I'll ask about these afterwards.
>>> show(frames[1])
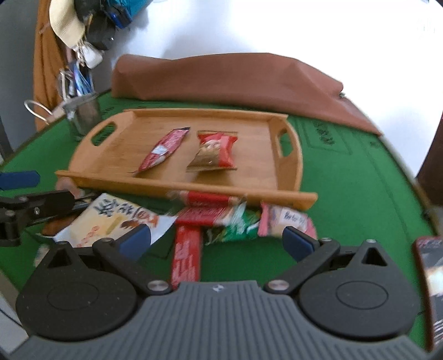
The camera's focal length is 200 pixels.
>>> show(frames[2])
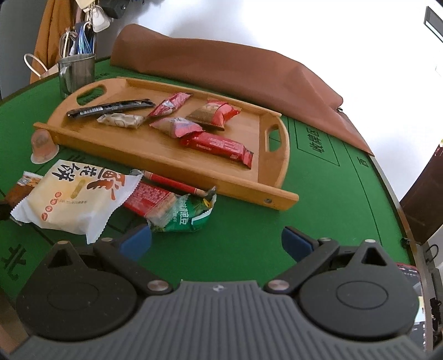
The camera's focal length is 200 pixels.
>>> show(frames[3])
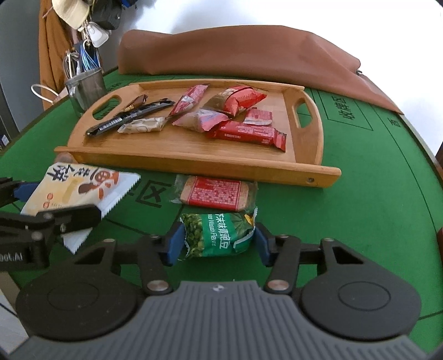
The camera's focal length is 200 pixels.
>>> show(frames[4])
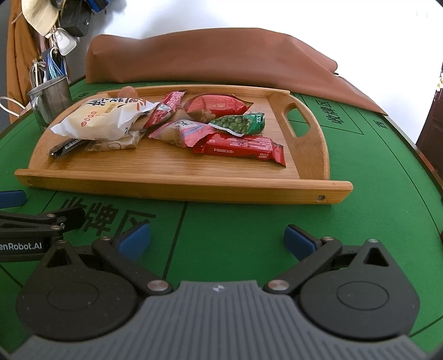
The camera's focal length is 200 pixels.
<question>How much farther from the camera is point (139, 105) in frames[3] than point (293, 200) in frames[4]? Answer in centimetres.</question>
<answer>14.3</answer>
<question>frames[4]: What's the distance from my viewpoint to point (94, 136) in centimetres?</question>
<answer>19.1</answer>
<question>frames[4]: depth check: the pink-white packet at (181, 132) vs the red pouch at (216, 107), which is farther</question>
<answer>red pouch</answer>
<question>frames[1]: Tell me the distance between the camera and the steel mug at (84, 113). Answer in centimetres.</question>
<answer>36.0</answer>
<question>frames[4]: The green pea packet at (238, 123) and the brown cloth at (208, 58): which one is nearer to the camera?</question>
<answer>green pea packet</answer>
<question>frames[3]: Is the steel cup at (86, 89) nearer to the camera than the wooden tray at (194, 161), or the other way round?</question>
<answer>wooden tray</answer>
